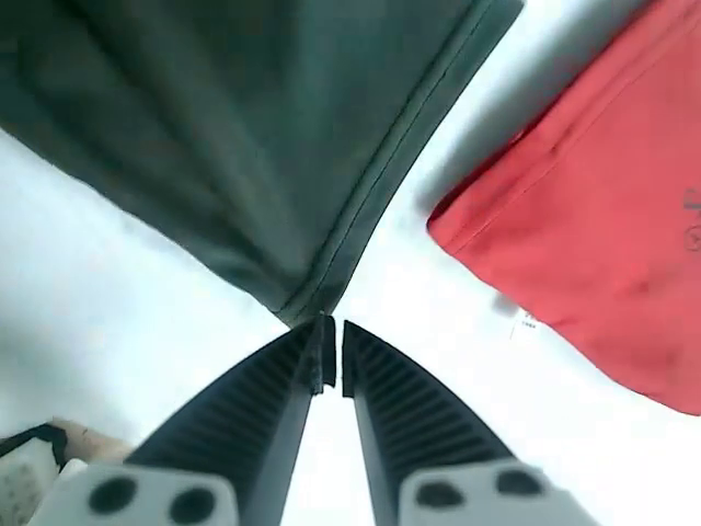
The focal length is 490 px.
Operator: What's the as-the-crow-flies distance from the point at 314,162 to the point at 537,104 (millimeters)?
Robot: 99
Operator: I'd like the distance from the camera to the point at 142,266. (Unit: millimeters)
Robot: 226
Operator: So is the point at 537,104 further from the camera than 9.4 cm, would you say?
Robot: Yes.
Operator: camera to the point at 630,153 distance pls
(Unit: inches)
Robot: 7.9
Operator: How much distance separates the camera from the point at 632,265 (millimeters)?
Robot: 215
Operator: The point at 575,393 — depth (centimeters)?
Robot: 26.7
